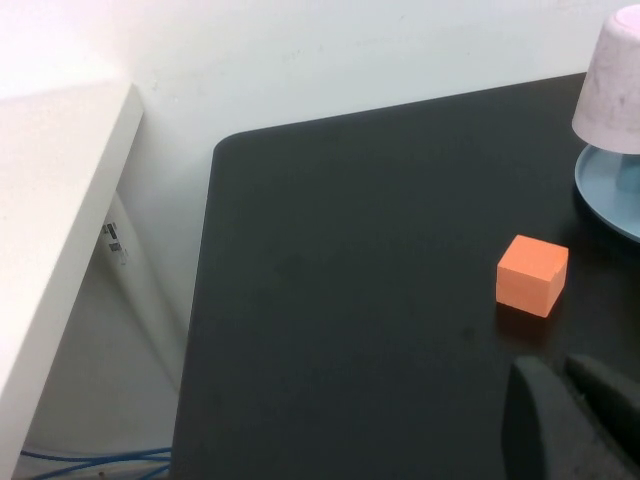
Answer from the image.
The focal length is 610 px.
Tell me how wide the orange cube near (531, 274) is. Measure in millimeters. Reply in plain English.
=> The real width of the orange cube near (531, 274) is roughly 55 millimeters.
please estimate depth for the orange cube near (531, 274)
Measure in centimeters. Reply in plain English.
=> From the viewpoint of this photo, the orange cube near (531, 274) is 43.4 centimeters away.
